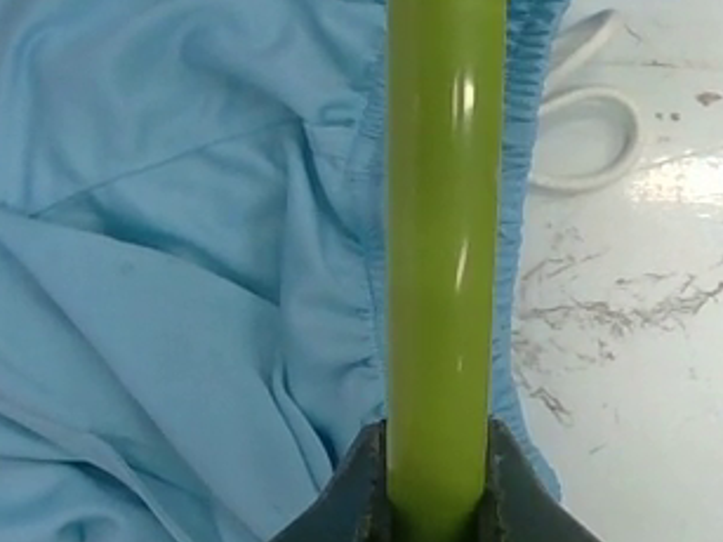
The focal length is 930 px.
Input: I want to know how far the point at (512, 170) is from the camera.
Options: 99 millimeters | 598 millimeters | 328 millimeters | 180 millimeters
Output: 328 millimeters
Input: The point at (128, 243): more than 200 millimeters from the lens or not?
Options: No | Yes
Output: Yes
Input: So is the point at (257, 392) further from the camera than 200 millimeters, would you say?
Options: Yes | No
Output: Yes
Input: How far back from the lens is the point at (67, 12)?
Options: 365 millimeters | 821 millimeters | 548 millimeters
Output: 365 millimeters
